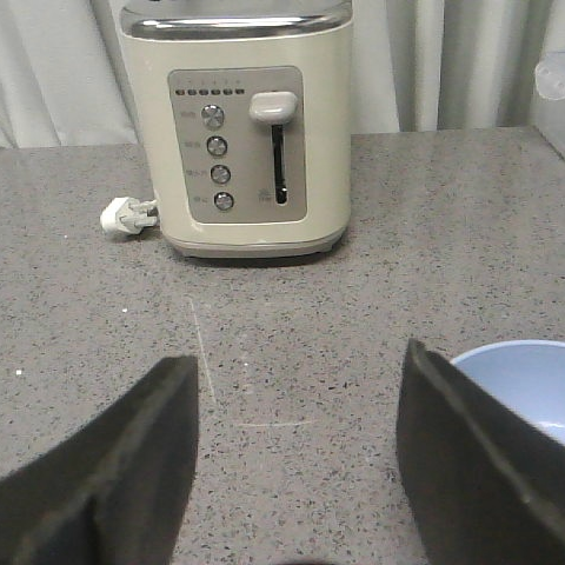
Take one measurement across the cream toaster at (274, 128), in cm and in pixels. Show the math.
True size: about 13.9 cm
Opposite edges: (140, 128), (349, 128)
Size in pixels = 349 - 140 = 209 px
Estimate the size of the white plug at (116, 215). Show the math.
True size: about 3.7 cm
Opposite edges: (100, 216), (147, 214)
Size in pixels = sqrt((147 - 100)^2 + (216 - 214)^2) = 47 px
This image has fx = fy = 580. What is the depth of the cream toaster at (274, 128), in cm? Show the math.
Depth = focal length * true size / size in pixels = 580 * 13.9 / 209 = 38.6 cm
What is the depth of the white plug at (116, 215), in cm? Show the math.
Depth = focal length * true size / size in pixels = 580 * 3.7 / 47 = 45.7 cm
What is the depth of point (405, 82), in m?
0.630
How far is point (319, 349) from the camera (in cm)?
36.8
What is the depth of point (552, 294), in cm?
40.2
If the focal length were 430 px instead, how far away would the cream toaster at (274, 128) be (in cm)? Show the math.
Depth = focal length * true size / size in pixels = 430 * 13.9 / 209 = 28.6 cm
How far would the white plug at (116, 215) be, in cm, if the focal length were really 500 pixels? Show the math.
Depth = focal length * true size / size in pixels = 500 * 3.7 / 47 = 39.4 cm
